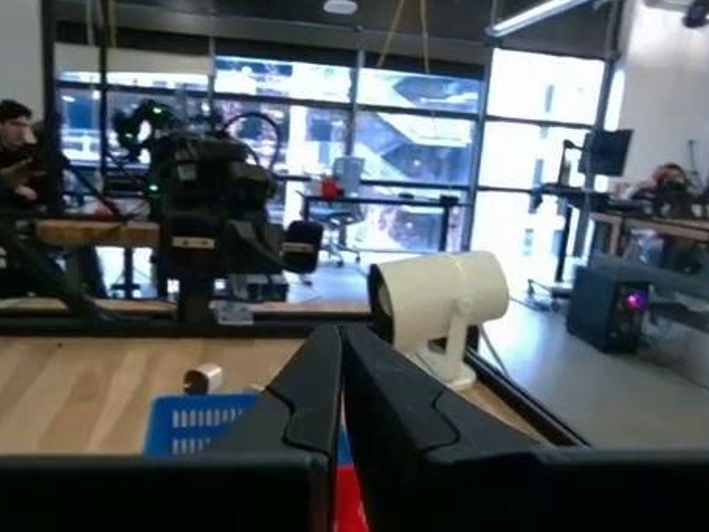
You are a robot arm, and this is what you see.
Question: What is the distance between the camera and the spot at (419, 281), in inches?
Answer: 23.8 inches.

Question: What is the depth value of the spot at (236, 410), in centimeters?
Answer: 43.8 centimeters.

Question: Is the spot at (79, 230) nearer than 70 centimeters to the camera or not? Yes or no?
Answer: No.

